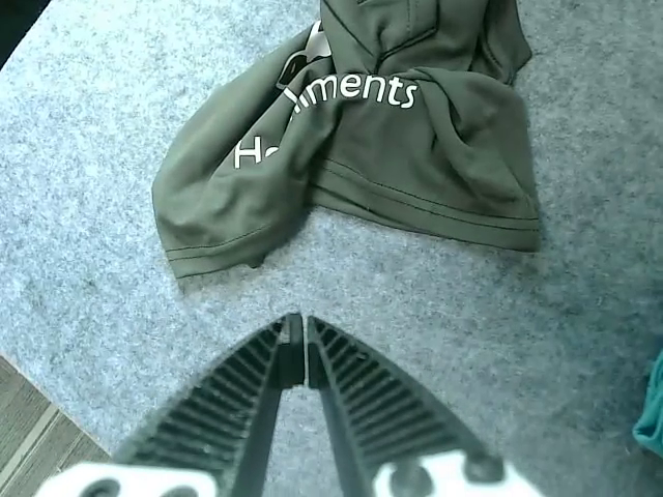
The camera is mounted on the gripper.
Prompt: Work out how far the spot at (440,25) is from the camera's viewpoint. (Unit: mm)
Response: ~271 mm.

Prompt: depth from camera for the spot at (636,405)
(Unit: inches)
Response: ~10.3 in.

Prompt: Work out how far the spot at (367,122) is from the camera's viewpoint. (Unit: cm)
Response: ~26.7 cm.

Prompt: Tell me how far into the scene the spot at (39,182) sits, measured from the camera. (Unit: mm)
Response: ~334 mm.

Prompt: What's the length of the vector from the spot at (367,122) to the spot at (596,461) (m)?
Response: ~0.229 m.

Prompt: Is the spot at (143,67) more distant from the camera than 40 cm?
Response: No.

